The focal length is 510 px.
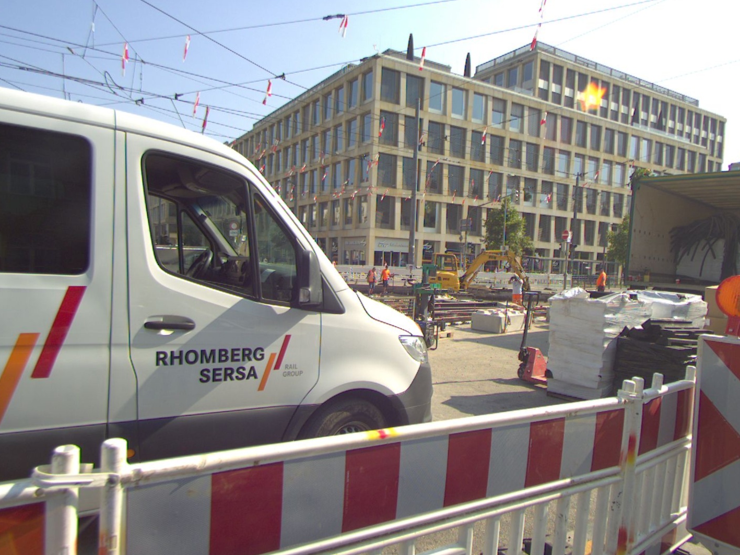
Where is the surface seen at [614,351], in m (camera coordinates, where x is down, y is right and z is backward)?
(0.82, 2.81, -5.92)

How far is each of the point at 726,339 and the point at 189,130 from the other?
3.03 metres

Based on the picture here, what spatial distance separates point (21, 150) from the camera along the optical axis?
2301 mm

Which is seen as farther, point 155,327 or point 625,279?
point 625,279

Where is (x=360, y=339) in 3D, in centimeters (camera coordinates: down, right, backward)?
(38, -6, -329)

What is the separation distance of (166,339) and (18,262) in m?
0.73

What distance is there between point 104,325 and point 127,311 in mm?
114

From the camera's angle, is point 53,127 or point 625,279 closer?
point 53,127

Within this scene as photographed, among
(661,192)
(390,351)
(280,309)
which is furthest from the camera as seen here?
(661,192)

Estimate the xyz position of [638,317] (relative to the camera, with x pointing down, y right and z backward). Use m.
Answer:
(0.48, 3.37, -6.47)

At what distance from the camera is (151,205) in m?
2.59

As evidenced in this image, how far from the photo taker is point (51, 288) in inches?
92.4

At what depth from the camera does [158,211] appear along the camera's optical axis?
2591 millimetres

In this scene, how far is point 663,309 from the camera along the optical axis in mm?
6679

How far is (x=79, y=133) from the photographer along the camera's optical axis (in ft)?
8.04

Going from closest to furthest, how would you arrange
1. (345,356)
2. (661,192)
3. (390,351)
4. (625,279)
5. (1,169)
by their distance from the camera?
1. (1,169)
2. (345,356)
3. (390,351)
4. (625,279)
5. (661,192)

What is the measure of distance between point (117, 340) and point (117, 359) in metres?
0.09

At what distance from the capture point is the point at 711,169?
11373mm

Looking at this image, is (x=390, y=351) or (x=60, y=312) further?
(x=390, y=351)

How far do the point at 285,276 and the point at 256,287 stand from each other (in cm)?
18

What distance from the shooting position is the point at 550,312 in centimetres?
649

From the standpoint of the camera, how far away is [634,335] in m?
5.94

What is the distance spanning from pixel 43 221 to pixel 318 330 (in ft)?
4.99
